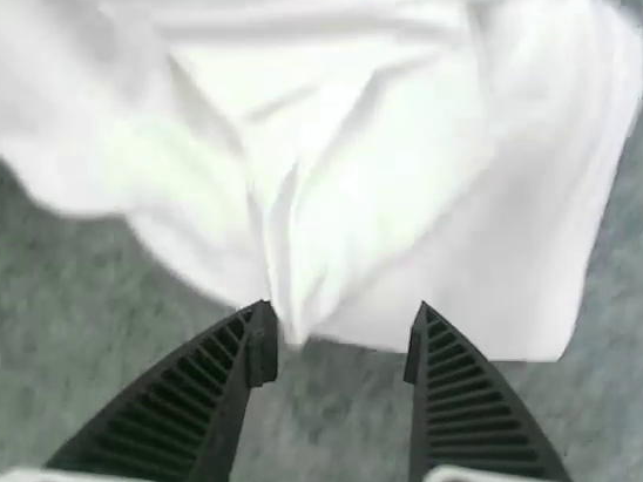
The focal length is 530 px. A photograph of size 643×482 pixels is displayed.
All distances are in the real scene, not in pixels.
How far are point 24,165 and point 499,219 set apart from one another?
14.3 cm

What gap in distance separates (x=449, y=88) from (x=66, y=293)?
0.427 feet

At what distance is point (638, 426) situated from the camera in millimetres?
234

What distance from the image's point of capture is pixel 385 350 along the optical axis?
0.186 meters

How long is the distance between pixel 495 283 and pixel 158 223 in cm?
11.2

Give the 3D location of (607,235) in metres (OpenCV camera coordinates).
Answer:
(0.103, -0.002, 0.198)

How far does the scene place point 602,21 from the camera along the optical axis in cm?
16.7

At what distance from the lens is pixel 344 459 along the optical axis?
198 mm

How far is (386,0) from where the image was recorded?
15.4cm

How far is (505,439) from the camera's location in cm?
8.9

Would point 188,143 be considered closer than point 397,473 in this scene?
Yes

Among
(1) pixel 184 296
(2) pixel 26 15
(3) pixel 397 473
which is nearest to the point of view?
(2) pixel 26 15

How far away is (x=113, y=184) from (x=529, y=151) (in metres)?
0.128

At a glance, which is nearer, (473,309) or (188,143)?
(188,143)

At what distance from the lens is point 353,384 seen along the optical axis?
0.190 m

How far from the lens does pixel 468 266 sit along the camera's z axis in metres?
0.179

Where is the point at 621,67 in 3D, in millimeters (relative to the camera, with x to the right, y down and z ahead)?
(94, -55, 171)

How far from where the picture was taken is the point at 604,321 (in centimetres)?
21.0

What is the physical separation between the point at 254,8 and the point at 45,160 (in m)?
0.070

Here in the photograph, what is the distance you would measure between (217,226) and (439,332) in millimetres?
68

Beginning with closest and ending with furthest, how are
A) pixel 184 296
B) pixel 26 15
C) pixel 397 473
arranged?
pixel 26 15, pixel 184 296, pixel 397 473

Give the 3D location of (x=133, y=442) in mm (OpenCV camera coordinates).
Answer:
(-30, 32, 85)
